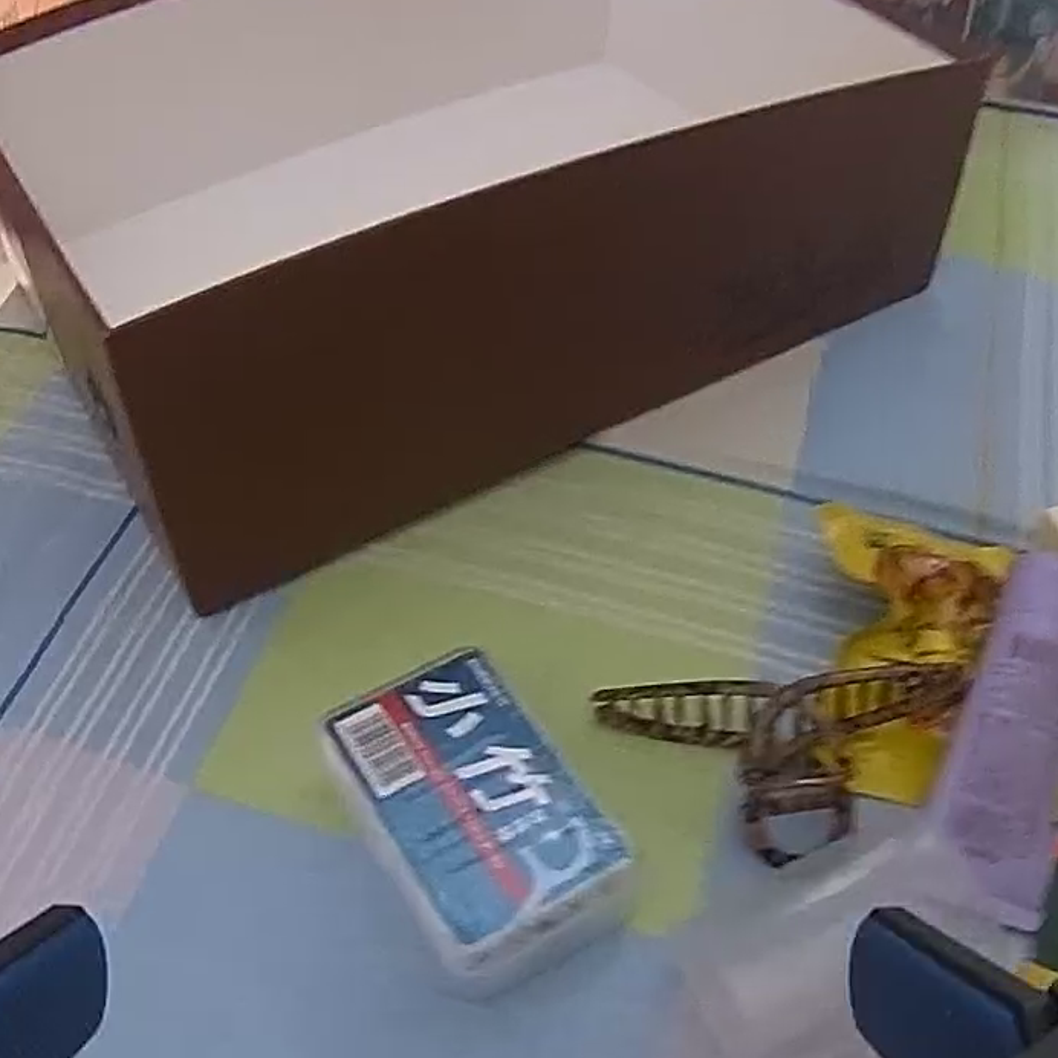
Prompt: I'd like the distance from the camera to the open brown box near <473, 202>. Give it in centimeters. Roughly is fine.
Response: 30 cm

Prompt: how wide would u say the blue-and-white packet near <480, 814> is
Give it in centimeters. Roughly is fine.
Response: 5 cm

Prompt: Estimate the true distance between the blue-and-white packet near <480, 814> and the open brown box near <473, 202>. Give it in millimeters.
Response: 162 mm

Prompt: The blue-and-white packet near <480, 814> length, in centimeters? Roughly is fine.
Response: 9 cm

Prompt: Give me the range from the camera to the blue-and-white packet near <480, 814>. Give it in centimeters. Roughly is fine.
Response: 28 cm

